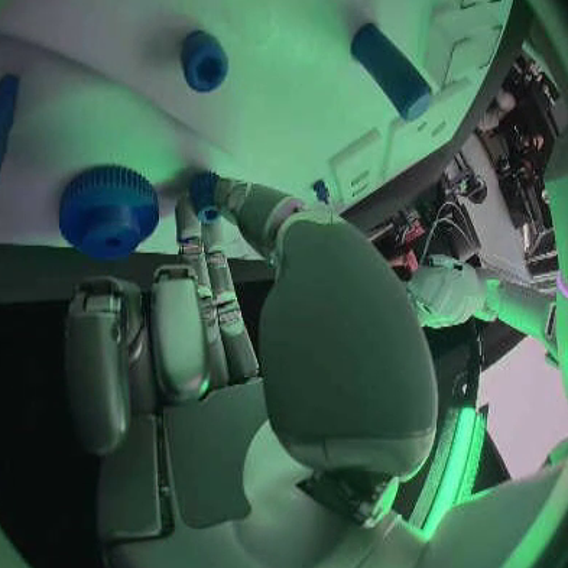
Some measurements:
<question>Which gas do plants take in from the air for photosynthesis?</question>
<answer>Carbon dioxide</answer>
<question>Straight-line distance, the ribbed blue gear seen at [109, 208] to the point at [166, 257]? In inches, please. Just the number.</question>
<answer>4.2</answer>
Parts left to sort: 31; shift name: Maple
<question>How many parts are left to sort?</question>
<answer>There are 31 parts left to sort.</answer>
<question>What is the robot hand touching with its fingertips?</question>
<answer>It is touching a small blue gear-like part.</answer>
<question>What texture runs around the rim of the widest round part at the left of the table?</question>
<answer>Its rim has a row of fine ridges, or teeth.</answer>
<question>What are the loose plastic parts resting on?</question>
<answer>They are resting on a pale, light-coloured table surface.</answer>
